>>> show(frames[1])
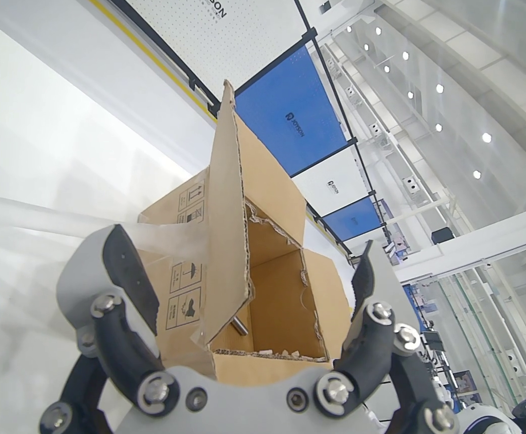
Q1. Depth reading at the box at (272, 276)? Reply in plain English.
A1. 55 centimetres, roughly.

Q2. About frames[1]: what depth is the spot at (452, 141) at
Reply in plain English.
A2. It's about 713 centimetres away.

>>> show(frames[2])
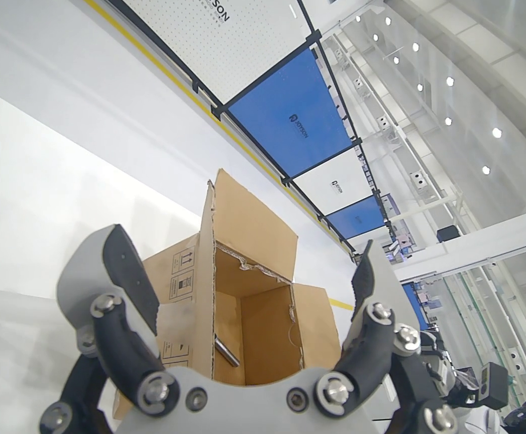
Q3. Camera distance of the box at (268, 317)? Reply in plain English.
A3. Roughly 57 centimetres from the viewpoint.

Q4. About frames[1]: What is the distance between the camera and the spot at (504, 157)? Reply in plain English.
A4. Roughly 600 centimetres.

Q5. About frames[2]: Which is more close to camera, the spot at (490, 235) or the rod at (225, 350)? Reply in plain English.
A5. The rod at (225, 350) is closer.

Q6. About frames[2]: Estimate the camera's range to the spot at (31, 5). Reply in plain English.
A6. I'd estimate 110 centimetres.

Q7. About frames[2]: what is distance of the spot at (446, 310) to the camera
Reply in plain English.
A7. Maybe 707 centimetres.

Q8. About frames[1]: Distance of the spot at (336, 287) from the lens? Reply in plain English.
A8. Approximately 58 centimetres.

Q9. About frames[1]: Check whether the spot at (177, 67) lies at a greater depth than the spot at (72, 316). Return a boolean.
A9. True

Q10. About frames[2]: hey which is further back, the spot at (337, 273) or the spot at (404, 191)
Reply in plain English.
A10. The spot at (404, 191) is more distant.

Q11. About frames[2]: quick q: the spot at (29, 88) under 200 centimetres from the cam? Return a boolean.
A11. True

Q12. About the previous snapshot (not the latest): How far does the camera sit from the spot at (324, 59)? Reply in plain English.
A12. Approximately 224 centimetres.

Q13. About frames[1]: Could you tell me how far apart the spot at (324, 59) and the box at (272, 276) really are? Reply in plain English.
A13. Estimated: 235 centimetres.

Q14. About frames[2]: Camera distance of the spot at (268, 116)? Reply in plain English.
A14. Around 259 centimetres.

